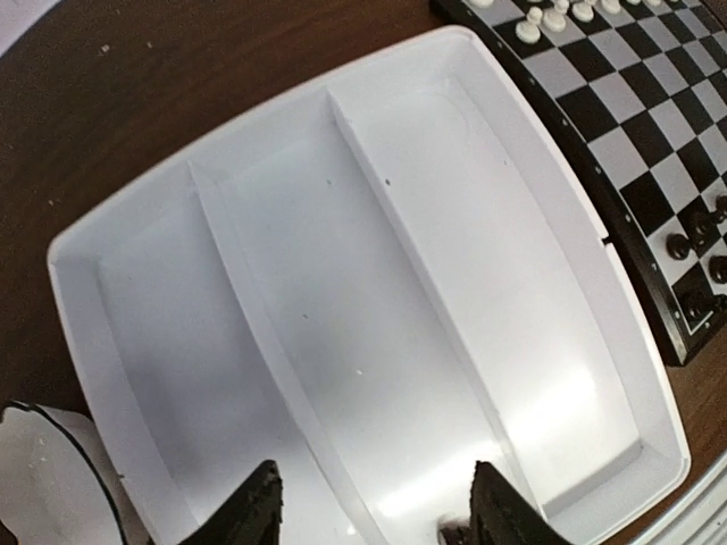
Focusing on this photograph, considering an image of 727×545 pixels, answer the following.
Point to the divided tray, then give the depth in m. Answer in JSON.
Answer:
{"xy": [341, 285], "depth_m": 0.194}

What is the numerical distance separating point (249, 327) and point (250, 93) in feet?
0.477

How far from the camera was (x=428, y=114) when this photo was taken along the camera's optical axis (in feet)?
0.665

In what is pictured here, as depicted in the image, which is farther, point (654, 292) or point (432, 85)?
point (432, 85)

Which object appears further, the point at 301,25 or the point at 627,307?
the point at 301,25

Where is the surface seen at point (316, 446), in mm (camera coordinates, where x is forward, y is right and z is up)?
(184, -29, -84)

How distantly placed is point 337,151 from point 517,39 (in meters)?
0.136

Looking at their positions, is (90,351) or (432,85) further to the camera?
(432,85)

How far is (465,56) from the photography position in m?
0.179

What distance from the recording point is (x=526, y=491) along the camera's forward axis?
17.0cm

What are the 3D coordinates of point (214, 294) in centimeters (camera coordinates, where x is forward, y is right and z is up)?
(19.6, -8.7, -0.6)

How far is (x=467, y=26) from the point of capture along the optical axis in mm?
198

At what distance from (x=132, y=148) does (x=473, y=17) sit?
24.1 cm

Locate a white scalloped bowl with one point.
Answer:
(46, 477)

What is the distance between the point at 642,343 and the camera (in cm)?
15.1

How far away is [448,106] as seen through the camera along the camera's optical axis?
0.203 m

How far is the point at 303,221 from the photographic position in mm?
198

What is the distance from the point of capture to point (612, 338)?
17.5cm

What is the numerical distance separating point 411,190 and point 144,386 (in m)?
0.189
